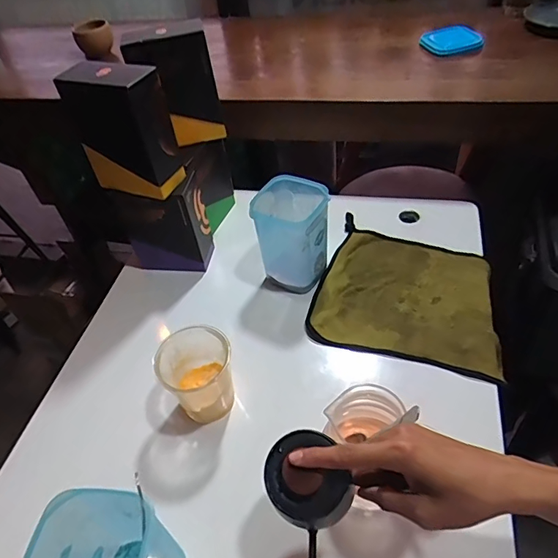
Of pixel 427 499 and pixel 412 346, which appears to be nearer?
pixel 427 499

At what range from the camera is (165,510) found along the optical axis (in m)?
0.515

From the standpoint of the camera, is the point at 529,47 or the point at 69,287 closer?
the point at 529,47

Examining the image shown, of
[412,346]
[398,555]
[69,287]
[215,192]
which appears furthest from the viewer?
[69,287]

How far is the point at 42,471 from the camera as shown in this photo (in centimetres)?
53.4

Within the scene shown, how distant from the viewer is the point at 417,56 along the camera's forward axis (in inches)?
32.13

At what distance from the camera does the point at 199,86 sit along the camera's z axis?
2.138 ft

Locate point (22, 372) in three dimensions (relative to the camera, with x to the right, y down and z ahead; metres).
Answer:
(-0.968, 0.352, 1.731)

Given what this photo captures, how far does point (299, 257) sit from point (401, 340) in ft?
0.577

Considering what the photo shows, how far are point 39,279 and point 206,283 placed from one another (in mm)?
1377

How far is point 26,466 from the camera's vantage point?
1.743 feet

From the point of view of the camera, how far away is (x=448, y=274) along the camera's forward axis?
2.217 ft

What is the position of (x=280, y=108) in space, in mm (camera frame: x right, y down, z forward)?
(3, -301, 812)

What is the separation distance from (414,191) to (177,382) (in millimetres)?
861

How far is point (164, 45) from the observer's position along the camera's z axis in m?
0.599

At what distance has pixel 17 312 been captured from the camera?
1.575 meters

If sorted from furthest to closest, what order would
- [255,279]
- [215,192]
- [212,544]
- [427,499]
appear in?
[215,192]
[255,279]
[212,544]
[427,499]

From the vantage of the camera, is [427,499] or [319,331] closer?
[427,499]

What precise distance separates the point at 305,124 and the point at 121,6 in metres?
0.791

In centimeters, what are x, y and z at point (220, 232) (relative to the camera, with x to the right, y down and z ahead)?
(-10.1, -8.1, 80.0)

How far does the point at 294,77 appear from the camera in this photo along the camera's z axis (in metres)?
1.015

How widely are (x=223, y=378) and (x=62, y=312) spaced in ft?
3.748

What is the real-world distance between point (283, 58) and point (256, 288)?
583 millimetres
